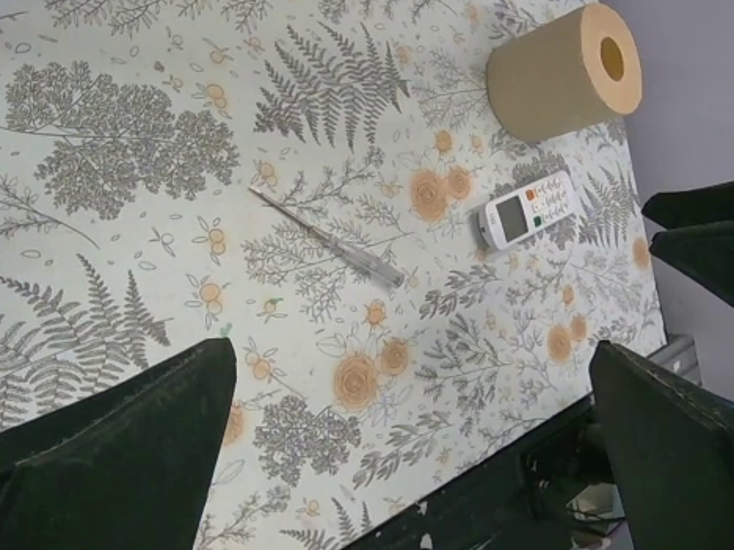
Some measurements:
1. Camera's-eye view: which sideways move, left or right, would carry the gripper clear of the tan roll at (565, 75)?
left
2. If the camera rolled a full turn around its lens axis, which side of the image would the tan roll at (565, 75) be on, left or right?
right
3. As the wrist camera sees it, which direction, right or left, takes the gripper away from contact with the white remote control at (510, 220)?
left
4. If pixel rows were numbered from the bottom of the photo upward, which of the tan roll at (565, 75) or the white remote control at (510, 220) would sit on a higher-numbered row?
the tan roll
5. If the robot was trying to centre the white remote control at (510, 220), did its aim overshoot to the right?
no
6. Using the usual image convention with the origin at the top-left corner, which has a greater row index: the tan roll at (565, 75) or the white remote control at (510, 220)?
the white remote control
